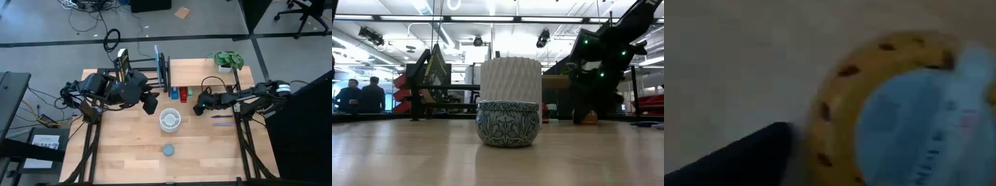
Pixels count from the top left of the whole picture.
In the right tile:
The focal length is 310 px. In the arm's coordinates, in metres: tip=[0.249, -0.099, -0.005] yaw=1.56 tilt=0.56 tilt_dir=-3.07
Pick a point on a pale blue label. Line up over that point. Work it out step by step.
Pale blue label: pixel (925, 144)
Spot straight below the gripper: (893, 136)
Error right in the picture ≈ 0.007 m
Error up in the picture ≈ -0.003 m
Picture right, in the arm's axes = (cos(yaw), sin(yaw)) = (cos(1.56), sin(1.56)) = (0.011, 1.000)
Picture up, in the arm's axes = (-sin(yaw), cos(yaw)) = (-1.000, 0.011)
Move = error right × picture right + error up × picture up = 0.007 × (0.011, 1.000) + (-0.003) × (-1.000, 0.011) = (0.003, 0.007) m
Target = tip + move = (0.249, -0.099) + (0.003, 0.007) = (0.252, -0.092) m
Distance to move = √(0.003² + 0.007²) = 0.008 m
Lined up before the move (within 0.02 m)? 0.008 < 0.02, so yes
